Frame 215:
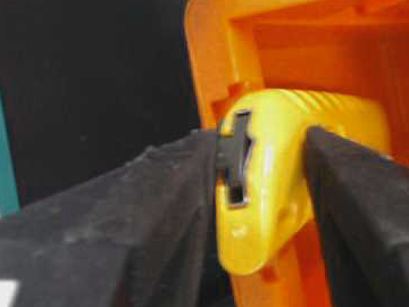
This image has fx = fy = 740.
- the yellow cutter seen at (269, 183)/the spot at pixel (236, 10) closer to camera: the yellow cutter seen at (269, 183)
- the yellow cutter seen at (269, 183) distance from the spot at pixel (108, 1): 24.8 cm
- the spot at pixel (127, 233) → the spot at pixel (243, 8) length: 10.7 cm
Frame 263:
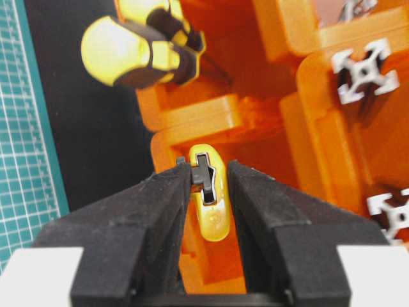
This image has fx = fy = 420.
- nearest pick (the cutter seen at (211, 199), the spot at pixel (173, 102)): the cutter seen at (211, 199)
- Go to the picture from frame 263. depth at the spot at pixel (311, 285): 6.8 cm
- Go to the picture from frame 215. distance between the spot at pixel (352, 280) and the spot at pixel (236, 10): 8.4 cm
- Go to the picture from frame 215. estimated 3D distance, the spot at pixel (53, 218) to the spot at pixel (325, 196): 5.7 cm
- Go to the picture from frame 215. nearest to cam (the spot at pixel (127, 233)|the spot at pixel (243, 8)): the spot at pixel (127, 233)
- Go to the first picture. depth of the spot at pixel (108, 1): 36.7 cm
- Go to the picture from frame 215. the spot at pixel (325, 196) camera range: 13.1 cm
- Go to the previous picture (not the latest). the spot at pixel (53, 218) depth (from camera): 9.0 cm
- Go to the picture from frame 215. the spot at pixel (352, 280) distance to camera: 12.4 cm
